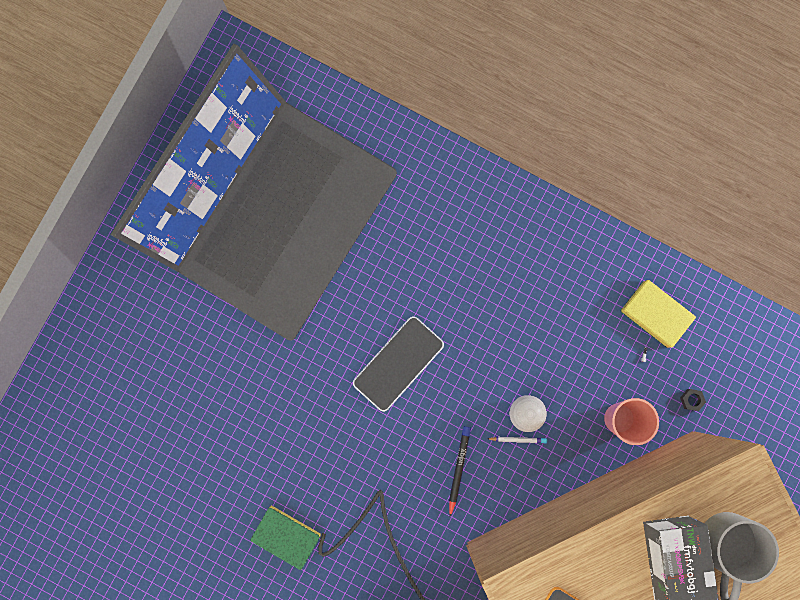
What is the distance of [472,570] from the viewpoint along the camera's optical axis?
1566 millimetres

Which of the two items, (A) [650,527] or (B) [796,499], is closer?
(A) [650,527]

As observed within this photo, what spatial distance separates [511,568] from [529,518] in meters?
0.251

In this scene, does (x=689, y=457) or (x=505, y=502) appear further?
(x=505, y=502)

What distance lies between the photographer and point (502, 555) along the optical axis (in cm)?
136.3

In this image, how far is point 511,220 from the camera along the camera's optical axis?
5.271 ft

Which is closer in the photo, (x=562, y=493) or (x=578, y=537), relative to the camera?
(x=578, y=537)

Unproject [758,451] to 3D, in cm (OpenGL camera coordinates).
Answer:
(46.0, -19.5, -128.7)

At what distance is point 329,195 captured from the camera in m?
1.597

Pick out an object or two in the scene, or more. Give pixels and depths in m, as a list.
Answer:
- mug (741,551): 1.274 m
- pencil (519,439): 1.574 m

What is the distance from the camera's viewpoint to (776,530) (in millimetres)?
1280

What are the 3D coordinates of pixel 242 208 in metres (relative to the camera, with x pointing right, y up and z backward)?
(-0.250, 0.146, -1.594)

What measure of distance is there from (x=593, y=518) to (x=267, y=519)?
0.513 meters

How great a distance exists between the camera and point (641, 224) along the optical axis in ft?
8.218

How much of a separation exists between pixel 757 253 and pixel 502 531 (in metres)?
1.311

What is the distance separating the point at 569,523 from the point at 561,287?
403 millimetres

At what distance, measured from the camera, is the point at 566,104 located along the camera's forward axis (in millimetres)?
2527

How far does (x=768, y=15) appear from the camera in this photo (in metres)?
2.545
